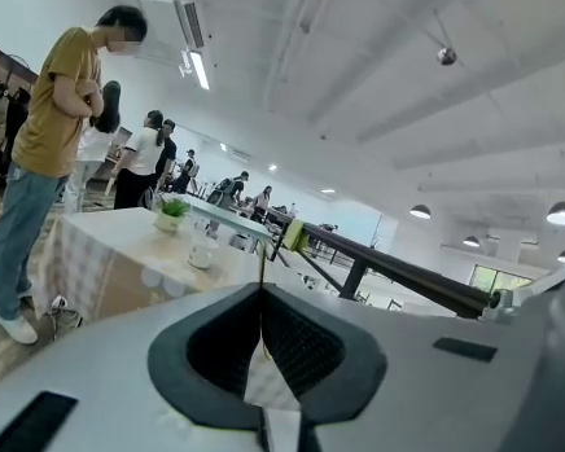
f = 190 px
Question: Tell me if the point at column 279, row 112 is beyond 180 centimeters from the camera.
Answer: yes

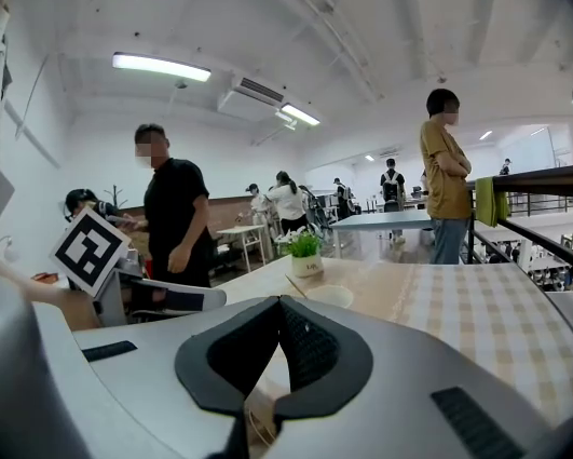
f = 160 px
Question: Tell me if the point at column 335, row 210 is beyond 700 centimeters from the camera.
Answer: no

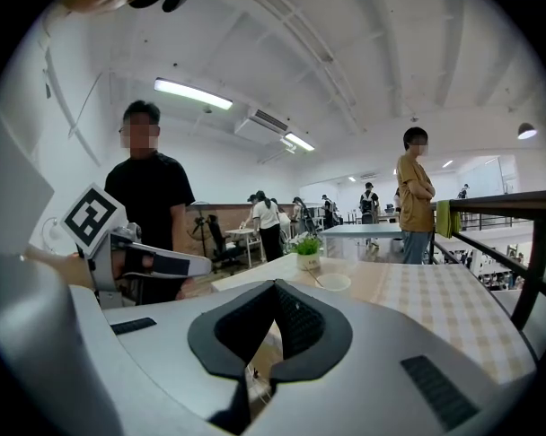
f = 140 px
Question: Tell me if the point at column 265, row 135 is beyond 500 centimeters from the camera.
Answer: no

